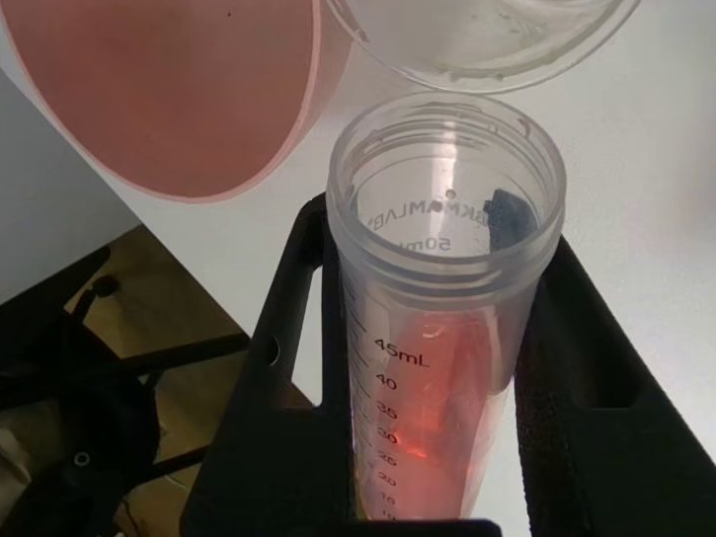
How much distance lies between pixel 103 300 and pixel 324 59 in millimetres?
1931

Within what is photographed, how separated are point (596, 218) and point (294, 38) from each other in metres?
0.15

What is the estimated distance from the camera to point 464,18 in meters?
0.24

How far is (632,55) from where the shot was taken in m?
0.22

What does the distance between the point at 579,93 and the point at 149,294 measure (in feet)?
5.70

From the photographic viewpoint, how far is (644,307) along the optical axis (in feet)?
0.86

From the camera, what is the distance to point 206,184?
9.84 inches

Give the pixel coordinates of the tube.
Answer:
(440, 347)

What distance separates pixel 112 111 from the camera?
274mm

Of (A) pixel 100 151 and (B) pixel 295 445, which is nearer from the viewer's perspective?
(B) pixel 295 445

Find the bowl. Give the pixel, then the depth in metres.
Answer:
(158, 34), 0.288 metres

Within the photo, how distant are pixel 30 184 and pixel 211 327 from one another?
47.77 inches

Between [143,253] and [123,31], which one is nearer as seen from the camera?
[123,31]

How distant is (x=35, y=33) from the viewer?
26.0 centimetres

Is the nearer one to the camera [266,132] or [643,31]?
[643,31]

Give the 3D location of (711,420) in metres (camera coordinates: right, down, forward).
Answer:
(0.152, 0.065, 0.273)

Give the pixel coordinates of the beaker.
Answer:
(435, 14)

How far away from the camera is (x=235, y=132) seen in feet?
0.89

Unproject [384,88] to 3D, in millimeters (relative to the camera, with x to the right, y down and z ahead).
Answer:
(12, -79, 276)

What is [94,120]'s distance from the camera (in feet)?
0.88
